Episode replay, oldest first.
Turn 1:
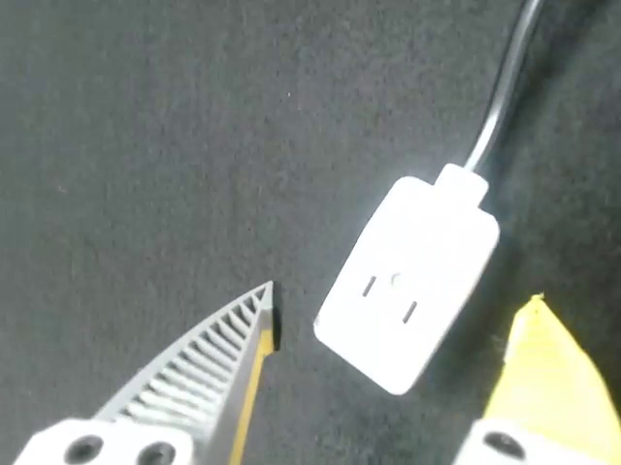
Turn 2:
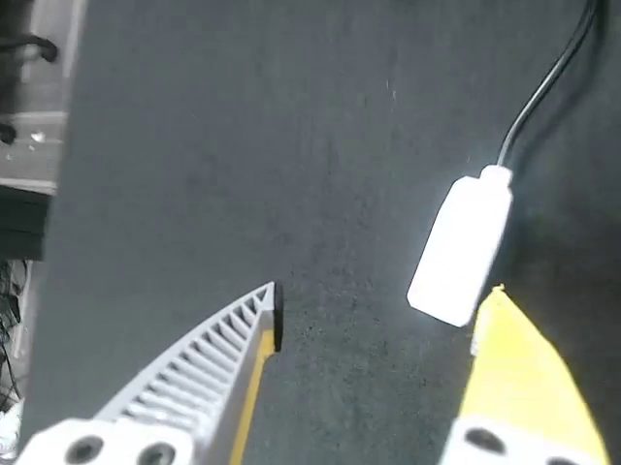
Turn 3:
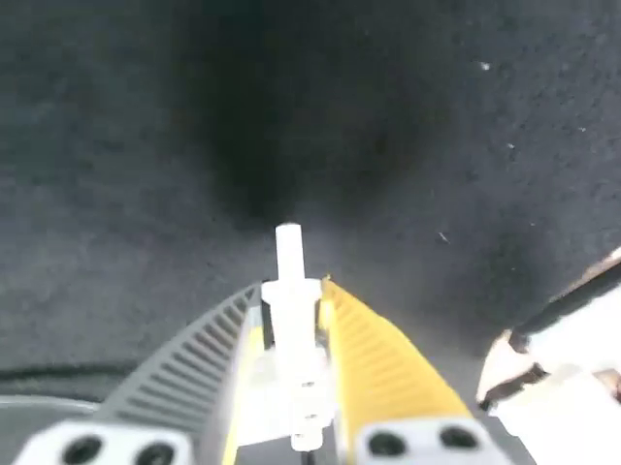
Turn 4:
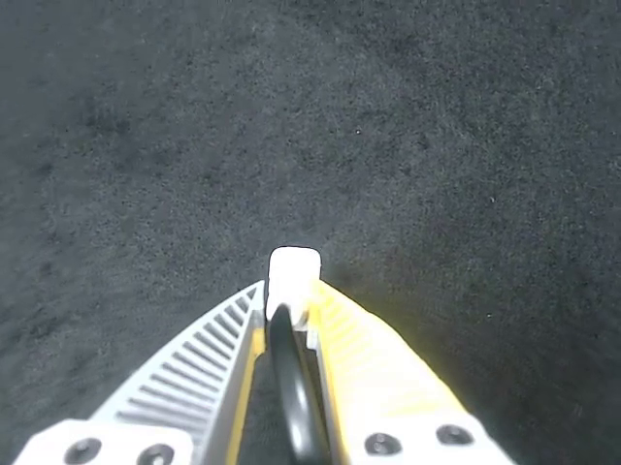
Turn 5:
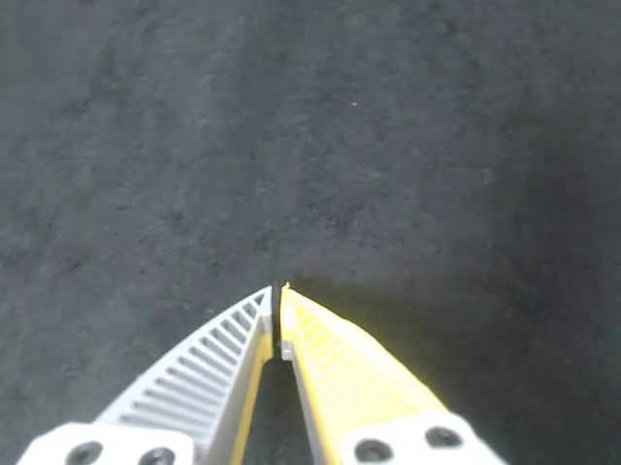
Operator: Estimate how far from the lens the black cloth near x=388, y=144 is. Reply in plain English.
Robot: The distance between the lens and the black cloth near x=388, y=144 is 139 millimetres.
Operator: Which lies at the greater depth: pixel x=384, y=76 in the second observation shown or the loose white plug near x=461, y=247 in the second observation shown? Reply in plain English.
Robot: Seen from the camera, of pixel x=384, y=76 in the second observation shown and the loose white plug near x=461, y=247 in the second observation shown the further one is pixel x=384, y=76 in the second observation shown.
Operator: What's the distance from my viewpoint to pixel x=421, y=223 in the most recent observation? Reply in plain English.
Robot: The camera's distance to pixel x=421, y=223 in the most recent observation comes out to 138 millimetres.
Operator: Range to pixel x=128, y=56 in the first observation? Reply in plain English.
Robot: The camera's distance to pixel x=128, y=56 in the first observation comes out to 197 millimetres.
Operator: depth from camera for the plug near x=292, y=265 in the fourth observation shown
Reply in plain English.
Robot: Along the camera's viewing axis, the plug near x=292, y=265 in the fourth observation shown is 131 millimetres out.
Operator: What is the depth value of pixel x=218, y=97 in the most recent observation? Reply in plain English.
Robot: Seen from the camera, pixel x=218, y=97 in the most recent observation lies at a depth of 138 millimetres.
